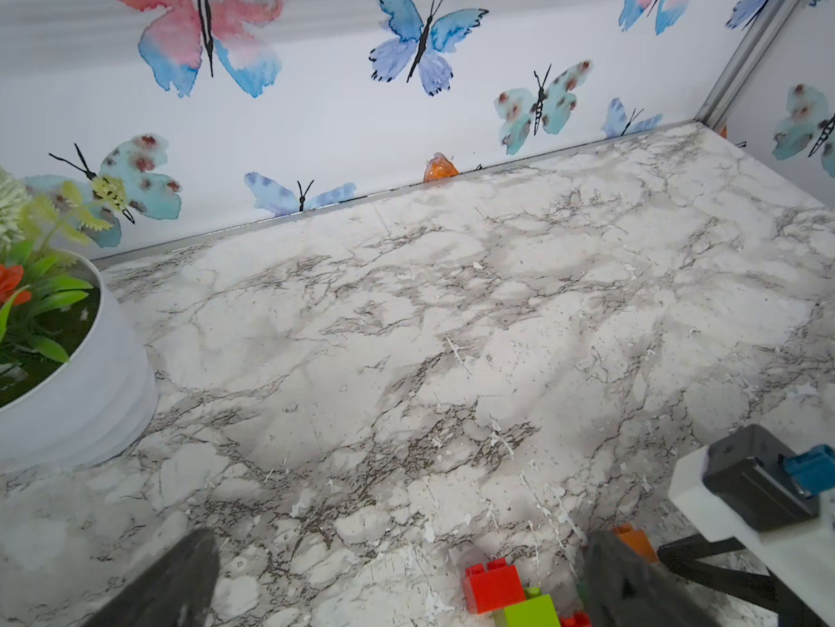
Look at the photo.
Report the green brick at <527, 623>'s offset above or below the gripper's aim line in the end effector's frame. Use a full sentence.
Answer: Seen from the wrist camera, the green brick at <527, 623> sits off the gripper axis vertically, at 16.6 centimeters down.
Would the green brick at <527, 623> remain out ahead of the end effector after it moves 5.2 centimeters forward? Write 1 for yes and 0 for no.
Answer: 1
